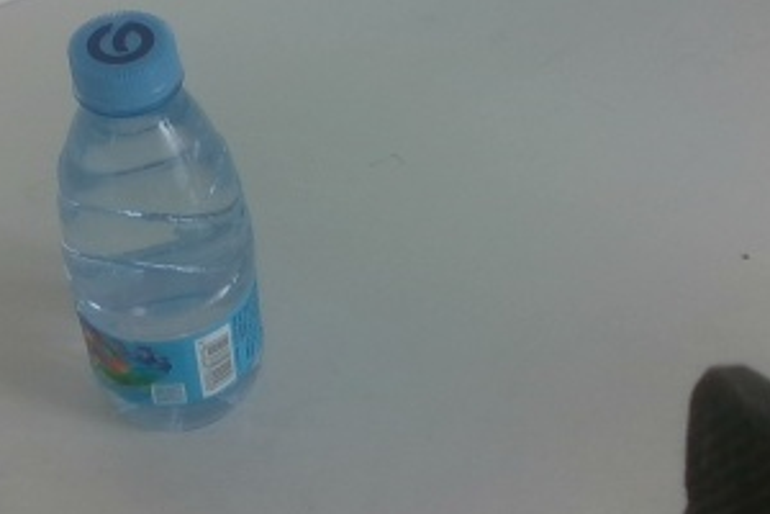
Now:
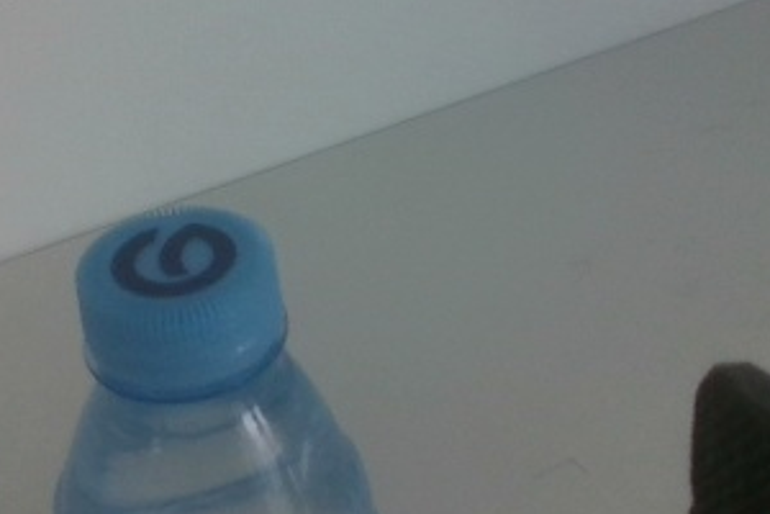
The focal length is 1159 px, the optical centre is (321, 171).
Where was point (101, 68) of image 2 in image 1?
out of view
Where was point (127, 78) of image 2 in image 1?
out of view
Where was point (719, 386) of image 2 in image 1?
on the gripper
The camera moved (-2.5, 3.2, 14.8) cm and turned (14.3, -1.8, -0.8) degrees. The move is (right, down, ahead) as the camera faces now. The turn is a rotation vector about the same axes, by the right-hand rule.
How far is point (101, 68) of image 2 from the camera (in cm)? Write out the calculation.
Same point in image 1: out of view, so can't triangulate
Depth by eye ≈ 45.9 cm
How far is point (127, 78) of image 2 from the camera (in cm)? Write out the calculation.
Same point in image 1: out of view, so can't triangulate
Depth by eye ≈ 46.7 cm
